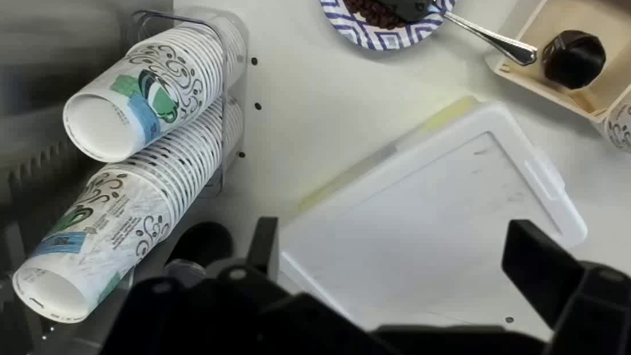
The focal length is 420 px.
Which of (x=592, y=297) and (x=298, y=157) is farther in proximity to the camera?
(x=298, y=157)

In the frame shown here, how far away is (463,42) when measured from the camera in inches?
18.86

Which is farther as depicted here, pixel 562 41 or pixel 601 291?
pixel 562 41

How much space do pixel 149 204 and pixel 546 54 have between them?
42.7cm

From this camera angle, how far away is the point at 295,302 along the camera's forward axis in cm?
9.6

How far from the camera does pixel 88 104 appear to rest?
0.34 meters

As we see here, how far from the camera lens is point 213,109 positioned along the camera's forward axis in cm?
49.3

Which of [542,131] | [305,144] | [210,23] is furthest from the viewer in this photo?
[305,144]

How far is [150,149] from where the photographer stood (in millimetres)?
419

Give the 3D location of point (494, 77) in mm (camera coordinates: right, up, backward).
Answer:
(206, 115, -490)

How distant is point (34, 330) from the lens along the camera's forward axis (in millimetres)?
429

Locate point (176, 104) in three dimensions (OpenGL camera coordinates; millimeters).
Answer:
(-126, 66, -382)

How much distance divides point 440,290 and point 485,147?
0.21 m

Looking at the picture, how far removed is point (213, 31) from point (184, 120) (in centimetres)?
11.4

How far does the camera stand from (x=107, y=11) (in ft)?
1.39

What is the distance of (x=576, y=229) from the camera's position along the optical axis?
0.45m

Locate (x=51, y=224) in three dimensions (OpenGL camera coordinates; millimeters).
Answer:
(-258, -46, -408)

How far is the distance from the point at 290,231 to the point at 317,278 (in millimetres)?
86

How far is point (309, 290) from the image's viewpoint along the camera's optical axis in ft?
1.93

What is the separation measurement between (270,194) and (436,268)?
26.3 centimetres

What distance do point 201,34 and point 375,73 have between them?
0.21 metres

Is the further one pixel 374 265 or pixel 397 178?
pixel 374 265

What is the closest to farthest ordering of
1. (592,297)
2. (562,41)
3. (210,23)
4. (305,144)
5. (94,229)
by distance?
1. (592,297)
2. (94,229)
3. (562,41)
4. (210,23)
5. (305,144)
